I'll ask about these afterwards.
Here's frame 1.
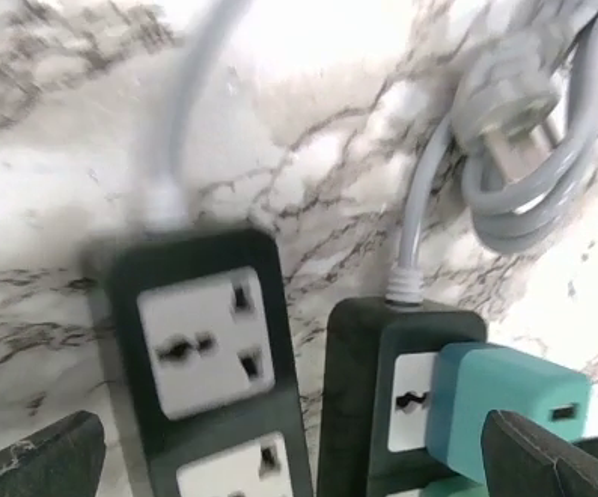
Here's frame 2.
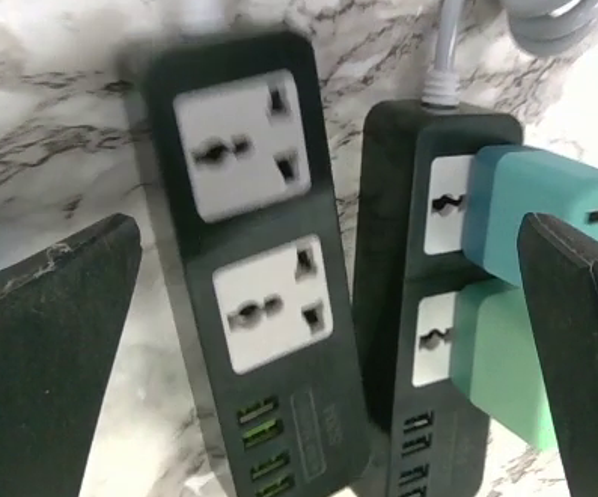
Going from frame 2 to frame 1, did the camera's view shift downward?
no
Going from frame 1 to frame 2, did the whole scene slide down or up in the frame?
up
